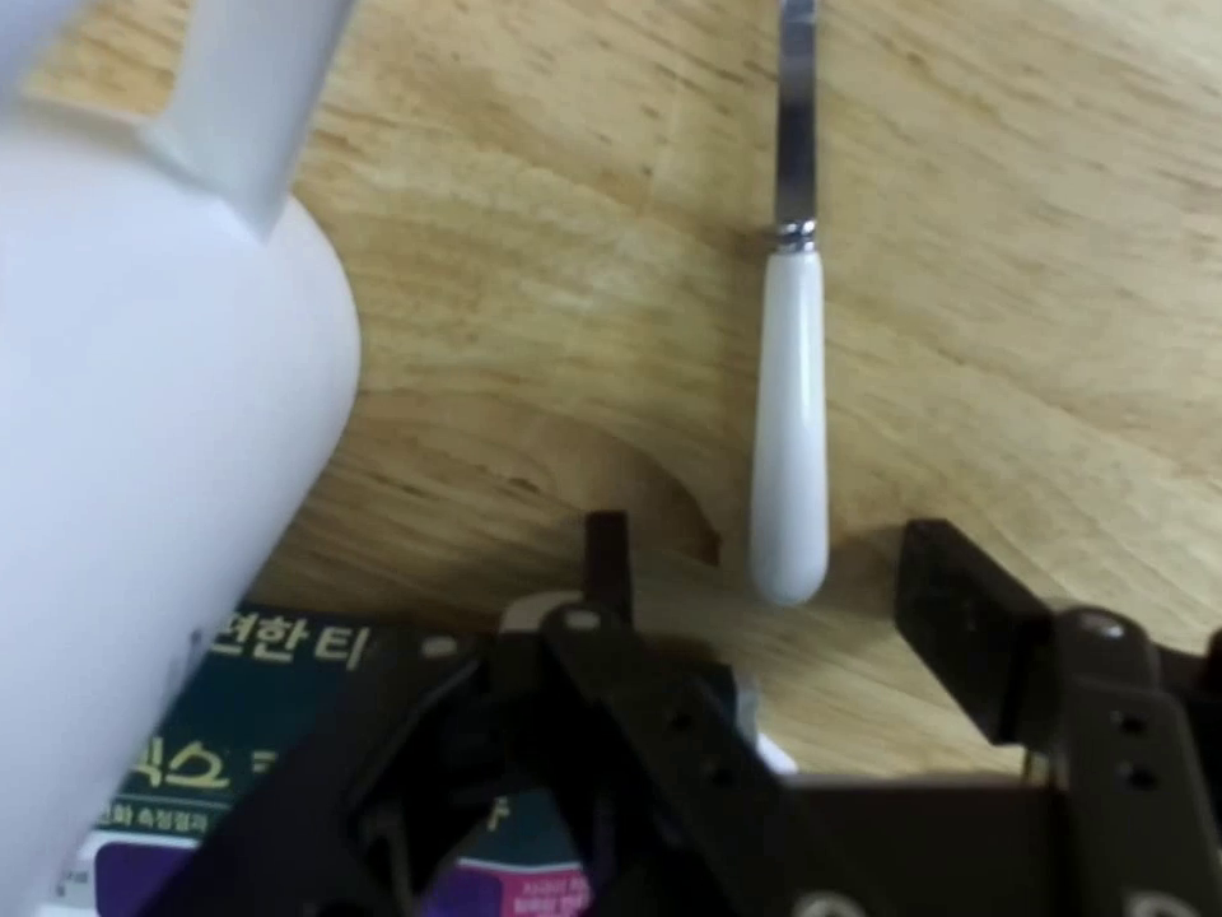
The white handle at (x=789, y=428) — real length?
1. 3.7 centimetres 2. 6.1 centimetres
2
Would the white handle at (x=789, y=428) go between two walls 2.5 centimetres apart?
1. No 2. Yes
2
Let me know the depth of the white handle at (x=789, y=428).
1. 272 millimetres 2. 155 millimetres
2
